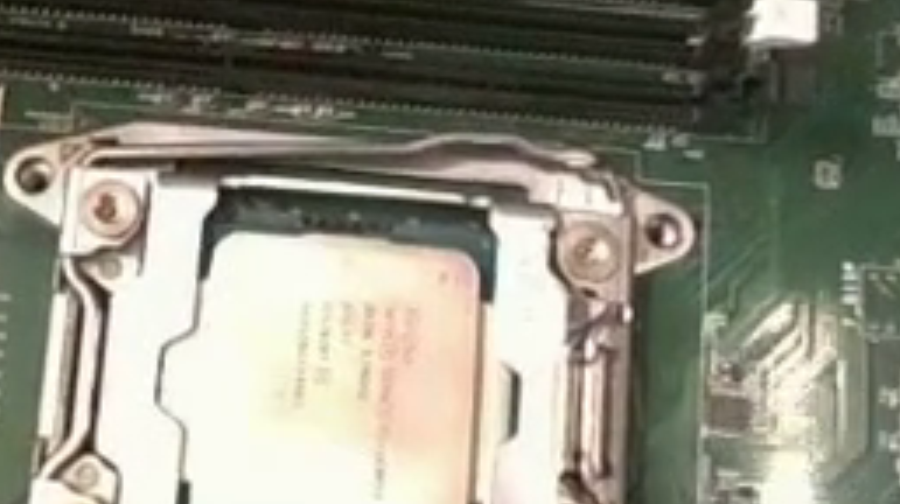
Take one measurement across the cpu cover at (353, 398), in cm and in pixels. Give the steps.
True size ~ 8.3 cm
Edge pixels: (45, 384), (629, 412)
Size in pixels = sqrt((629 - 45)**2 + (412 - 384)**2) = 585 px
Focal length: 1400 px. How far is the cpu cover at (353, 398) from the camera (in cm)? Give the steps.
Depth = focal length * true size / size in pixels = 1400 * 8.3 / 585 = 19.9 cm
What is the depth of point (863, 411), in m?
0.205
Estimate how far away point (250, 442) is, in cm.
19.4
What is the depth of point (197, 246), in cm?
19.9
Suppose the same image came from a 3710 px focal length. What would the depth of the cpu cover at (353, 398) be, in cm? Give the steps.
Depth = focal length * true size / size in pixels = 3710 * 8.3 / 585 = 52.6 cm
